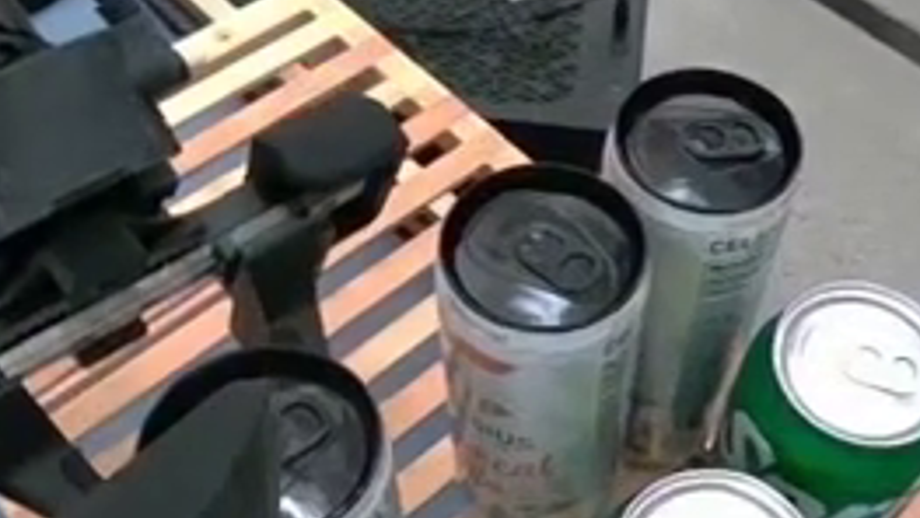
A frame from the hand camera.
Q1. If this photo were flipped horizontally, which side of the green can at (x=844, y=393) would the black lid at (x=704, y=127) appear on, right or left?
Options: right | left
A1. right

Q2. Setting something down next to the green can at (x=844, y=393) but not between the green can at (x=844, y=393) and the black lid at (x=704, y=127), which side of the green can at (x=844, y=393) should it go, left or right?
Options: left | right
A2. right

